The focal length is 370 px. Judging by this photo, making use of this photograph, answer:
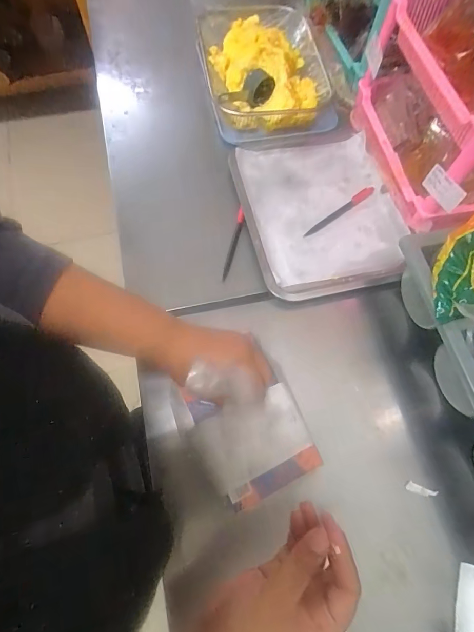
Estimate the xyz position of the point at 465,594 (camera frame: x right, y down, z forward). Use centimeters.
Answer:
(24.8, 30.3, 39.7)

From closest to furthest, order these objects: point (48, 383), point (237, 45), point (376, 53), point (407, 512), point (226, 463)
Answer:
1. point (48, 383)
2. point (226, 463)
3. point (407, 512)
4. point (376, 53)
5. point (237, 45)

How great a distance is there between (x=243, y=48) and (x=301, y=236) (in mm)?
354

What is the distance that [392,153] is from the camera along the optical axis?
1.880ft

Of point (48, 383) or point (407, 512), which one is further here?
point (407, 512)

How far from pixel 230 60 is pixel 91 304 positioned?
1.764 ft

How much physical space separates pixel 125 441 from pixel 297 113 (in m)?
0.551

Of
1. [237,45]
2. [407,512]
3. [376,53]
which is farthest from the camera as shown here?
[237,45]

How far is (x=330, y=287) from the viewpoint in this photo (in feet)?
1.753

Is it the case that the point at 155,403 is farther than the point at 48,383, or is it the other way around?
the point at 155,403

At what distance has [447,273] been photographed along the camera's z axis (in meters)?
0.422

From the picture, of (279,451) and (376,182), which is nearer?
(279,451)

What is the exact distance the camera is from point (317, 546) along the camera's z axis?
0.265 meters

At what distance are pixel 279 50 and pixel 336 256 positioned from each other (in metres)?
0.369

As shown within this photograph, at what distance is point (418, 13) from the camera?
509mm

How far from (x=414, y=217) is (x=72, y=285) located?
18.87 inches

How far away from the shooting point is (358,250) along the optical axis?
56.5cm

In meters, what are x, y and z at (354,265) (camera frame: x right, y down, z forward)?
(0.178, -0.076, 0.551)

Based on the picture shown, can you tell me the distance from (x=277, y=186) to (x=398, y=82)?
0.889ft

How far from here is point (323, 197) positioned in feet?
1.949

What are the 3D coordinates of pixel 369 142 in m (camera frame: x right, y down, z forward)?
(0.218, -0.286, 0.602)

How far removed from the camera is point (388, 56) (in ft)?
1.995

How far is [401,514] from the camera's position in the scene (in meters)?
0.450
